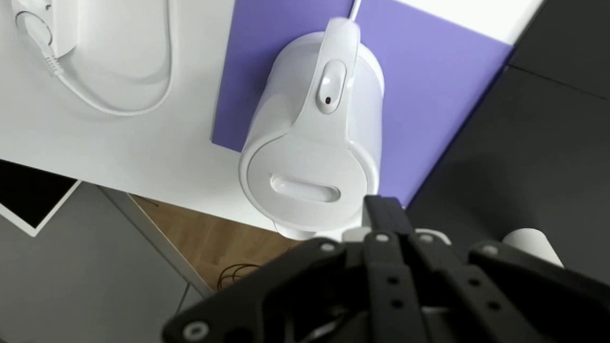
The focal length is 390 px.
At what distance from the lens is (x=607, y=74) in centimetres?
41.0

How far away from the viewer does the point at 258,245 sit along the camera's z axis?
1.968 meters

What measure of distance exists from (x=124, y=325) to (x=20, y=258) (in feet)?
1.663

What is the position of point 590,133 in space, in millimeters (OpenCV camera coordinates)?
(335, -44, 454)

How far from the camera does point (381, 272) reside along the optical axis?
100mm

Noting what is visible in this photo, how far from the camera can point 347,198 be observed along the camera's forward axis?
1.107 feet

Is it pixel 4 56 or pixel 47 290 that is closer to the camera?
pixel 4 56

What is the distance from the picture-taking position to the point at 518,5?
384 millimetres

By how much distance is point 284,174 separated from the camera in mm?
332

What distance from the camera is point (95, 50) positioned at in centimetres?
48.9

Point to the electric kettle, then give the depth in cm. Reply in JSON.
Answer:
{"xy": [313, 134], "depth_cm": 30.4}

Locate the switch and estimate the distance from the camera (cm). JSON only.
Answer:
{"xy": [331, 85], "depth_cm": 28.5}

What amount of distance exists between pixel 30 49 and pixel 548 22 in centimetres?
54.6

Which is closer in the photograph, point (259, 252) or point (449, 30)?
point (449, 30)

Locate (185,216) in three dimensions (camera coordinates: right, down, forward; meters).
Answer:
(-0.578, 0.218, 1.902)

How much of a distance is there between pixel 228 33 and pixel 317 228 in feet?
0.813

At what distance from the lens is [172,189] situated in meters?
0.628

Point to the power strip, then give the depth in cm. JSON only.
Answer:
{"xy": [60, 17], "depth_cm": 43.6}

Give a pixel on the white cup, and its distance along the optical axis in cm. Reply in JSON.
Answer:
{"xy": [528, 242], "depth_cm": 54.1}

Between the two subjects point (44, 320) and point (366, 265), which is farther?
point (44, 320)

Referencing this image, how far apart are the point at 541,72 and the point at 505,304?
41.3 centimetres
